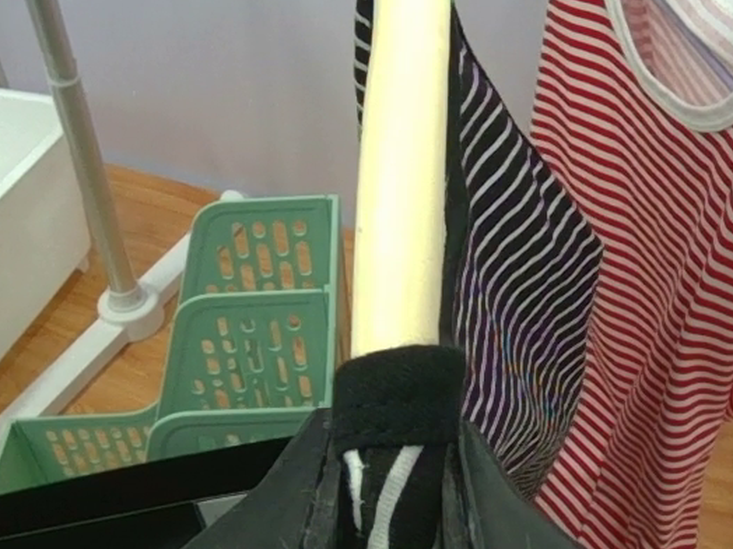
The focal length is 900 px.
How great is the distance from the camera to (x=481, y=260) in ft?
0.577

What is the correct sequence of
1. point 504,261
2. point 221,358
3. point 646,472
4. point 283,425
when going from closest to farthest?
point 504,261
point 283,425
point 221,358
point 646,472

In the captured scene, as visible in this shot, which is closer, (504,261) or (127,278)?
(504,261)

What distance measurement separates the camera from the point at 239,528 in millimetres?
93

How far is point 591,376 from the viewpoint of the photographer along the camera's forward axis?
66.8 centimetres

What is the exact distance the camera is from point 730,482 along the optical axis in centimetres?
68.4

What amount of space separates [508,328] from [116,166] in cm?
94.7

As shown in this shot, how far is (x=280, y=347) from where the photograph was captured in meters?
0.497

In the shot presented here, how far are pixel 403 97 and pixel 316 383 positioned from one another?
400 millimetres

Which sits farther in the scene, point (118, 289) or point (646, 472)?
point (118, 289)

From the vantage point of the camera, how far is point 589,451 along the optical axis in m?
0.655

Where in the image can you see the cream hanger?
(403, 80)

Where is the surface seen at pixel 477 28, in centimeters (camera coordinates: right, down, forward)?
(9.3, -20.4, 75.9)

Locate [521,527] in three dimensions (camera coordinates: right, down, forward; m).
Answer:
(0.016, 0.026, 0.091)

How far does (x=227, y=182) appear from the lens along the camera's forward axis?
1.013 meters

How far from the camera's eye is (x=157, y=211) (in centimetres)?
99.7

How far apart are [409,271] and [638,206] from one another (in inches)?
17.82

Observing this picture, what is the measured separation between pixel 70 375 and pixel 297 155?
317 millimetres
